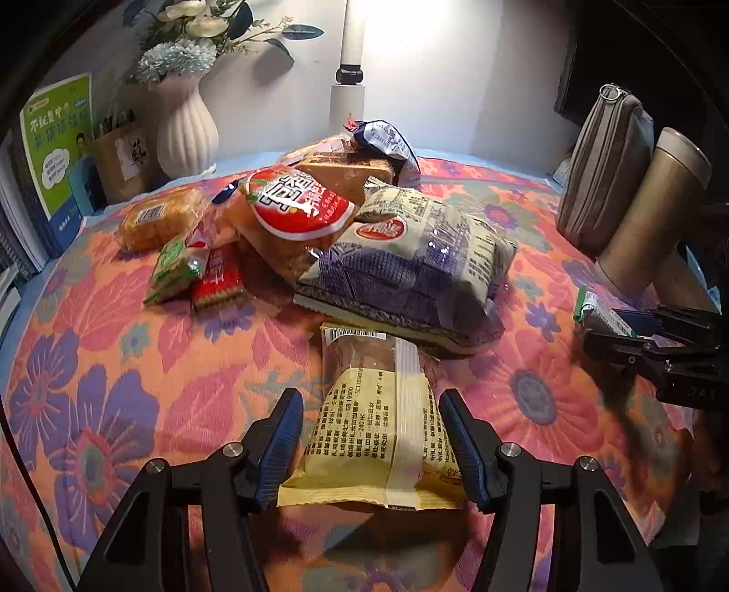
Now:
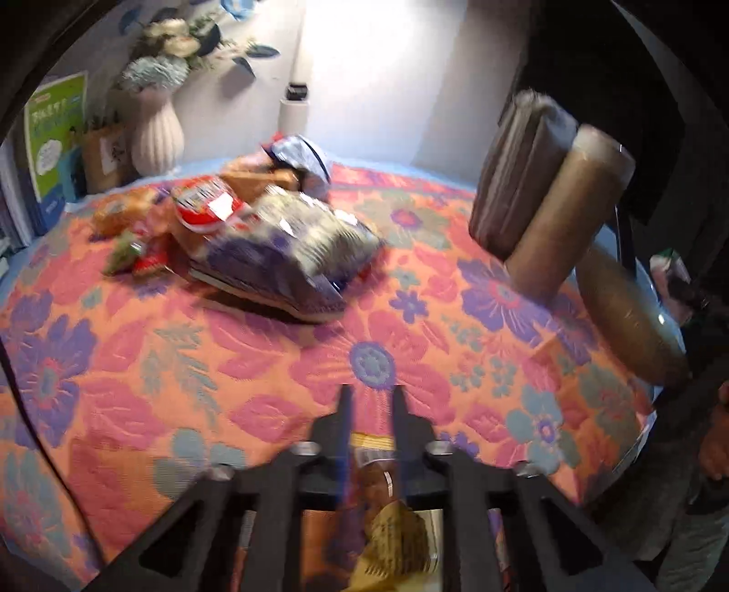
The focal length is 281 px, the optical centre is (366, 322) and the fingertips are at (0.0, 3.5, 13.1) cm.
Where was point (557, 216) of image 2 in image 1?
[651, 218]
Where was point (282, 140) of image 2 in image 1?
[365, 122]
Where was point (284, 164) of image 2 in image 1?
[377, 152]
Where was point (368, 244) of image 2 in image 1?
[509, 253]
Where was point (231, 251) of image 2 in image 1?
[365, 269]
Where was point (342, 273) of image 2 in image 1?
[491, 290]
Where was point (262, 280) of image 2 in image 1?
[416, 308]
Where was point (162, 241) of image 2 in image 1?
[225, 254]
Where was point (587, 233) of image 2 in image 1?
[675, 234]
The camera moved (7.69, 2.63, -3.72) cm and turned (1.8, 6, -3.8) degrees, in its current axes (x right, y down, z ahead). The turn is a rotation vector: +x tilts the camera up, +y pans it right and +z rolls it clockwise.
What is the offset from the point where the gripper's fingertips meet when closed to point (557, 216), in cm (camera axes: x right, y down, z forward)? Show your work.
Match in image 1: (651, 218)
Lens distortion: too large to triangulate
Depth ≈ 20.9 cm
Right of the camera ≈ 18.2 cm
Down from the camera ≈ -10.1 cm
From the fingertips = (right, down, depth) − fingertips = (18.2, -10.1, 20.9) − (0.0, 3.5, 13.1) = (18.2, -13.6, 7.8) cm
Between the fingers? no
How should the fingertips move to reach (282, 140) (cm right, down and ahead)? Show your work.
Match in image 1: (365, 122)
Lens distortion: too large to triangulate
Depth ≈ 23.3 cm
Right of the camera ≈ -8.6 cm
Down from the camera ≈ -18.5 cm
From the fingertips = (right, down, depth) − fingertips = (-8.6, -18.5, 23.3) − (0.0, 3.5, 13.1) = (-8.6, -22.0, 10.2) cm
Between the fingers? no
